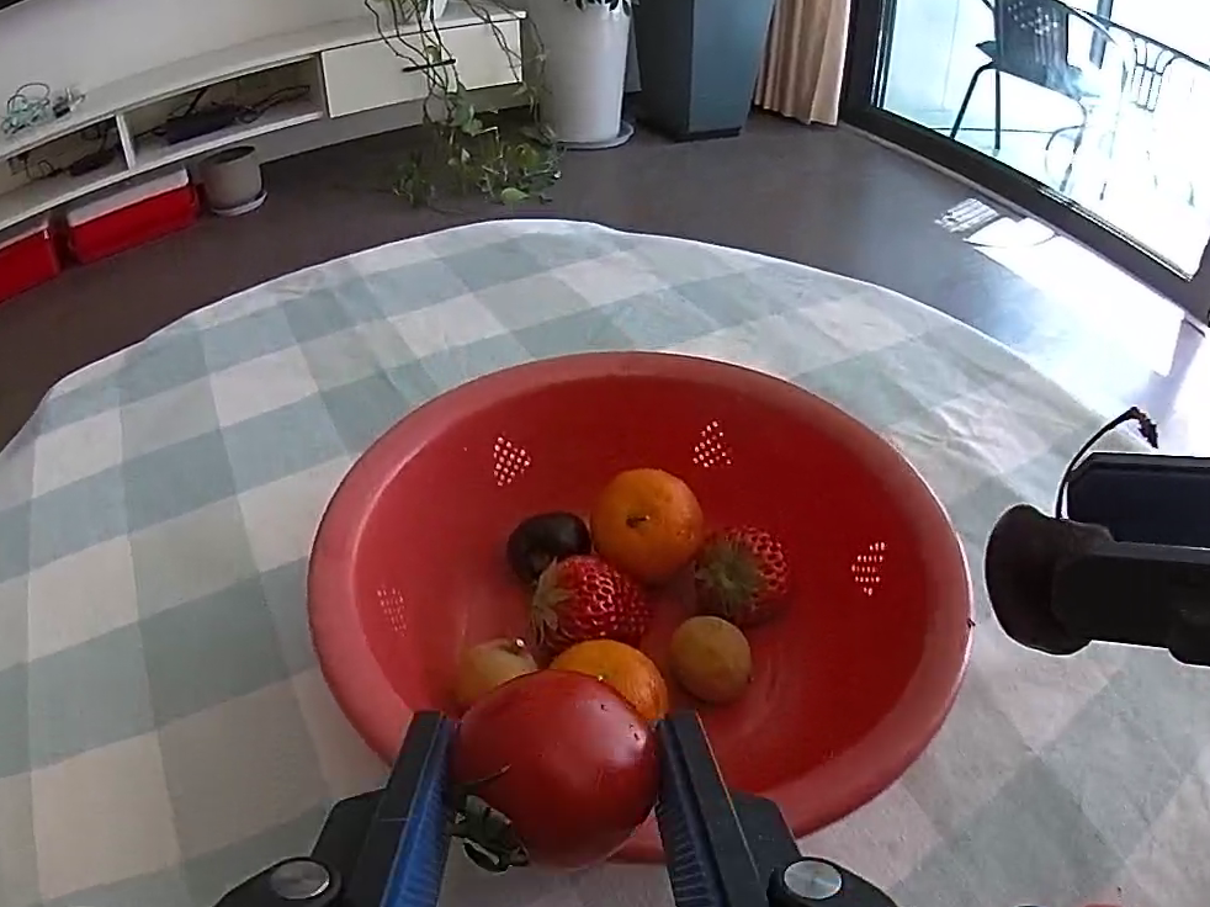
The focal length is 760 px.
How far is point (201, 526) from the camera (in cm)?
30.4
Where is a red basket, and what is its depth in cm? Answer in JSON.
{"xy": [923, 542], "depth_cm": 21.6}
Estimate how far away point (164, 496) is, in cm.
31.8
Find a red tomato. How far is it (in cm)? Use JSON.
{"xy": [560, 764], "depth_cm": 10.2}
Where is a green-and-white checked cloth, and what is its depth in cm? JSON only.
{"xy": [85, 616], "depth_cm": 26.8}
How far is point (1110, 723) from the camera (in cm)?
22.4
